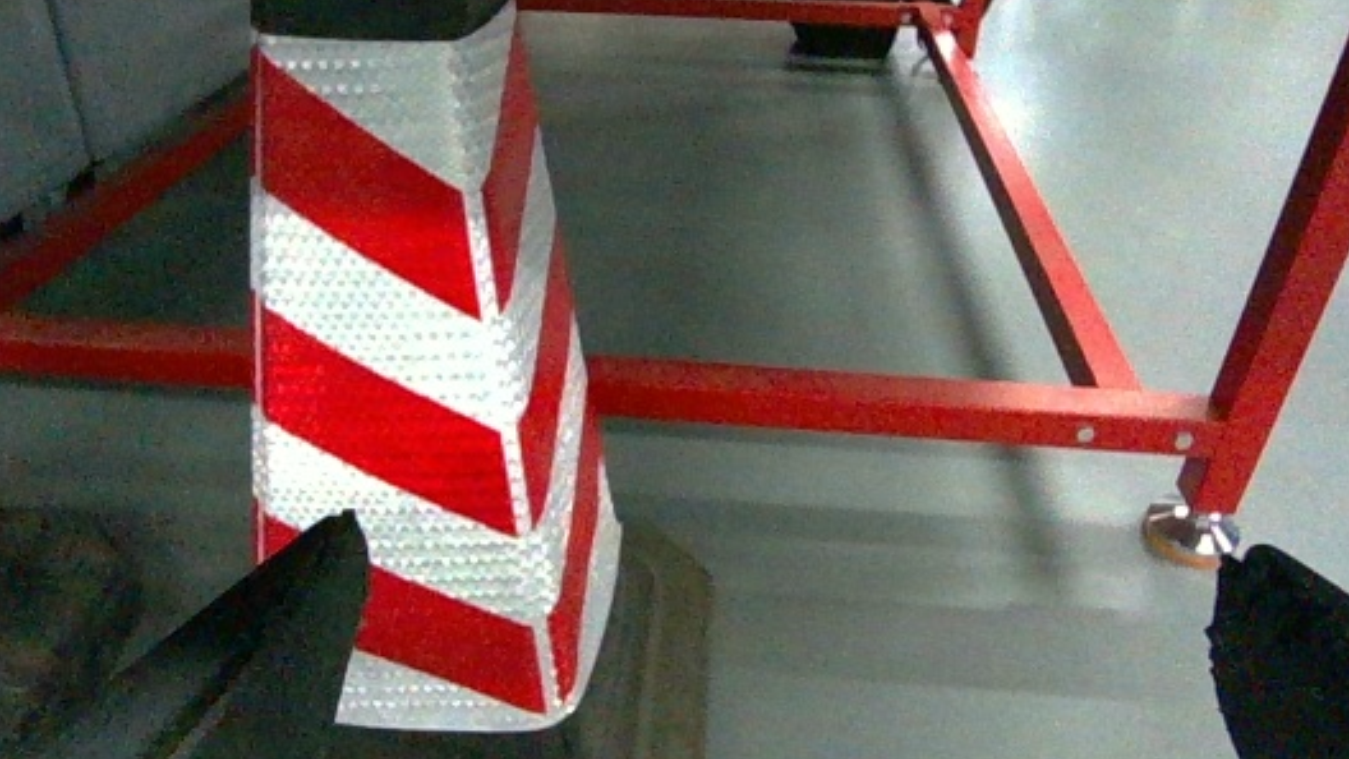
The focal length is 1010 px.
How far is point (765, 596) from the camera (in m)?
0.85
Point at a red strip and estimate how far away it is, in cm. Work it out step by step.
Location: (323, 162)
Opposite edges: (259, 119), (471, 266)
Size in the image = √((471 − 259)² + (266 − 119)²) = 258 px
Real size ≈ 12.1 cm
Depth = focal length × real size / size in the image = 1010 × 12.1 / 258 = 47.4 cm
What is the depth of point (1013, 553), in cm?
90.1
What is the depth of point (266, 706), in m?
0.08
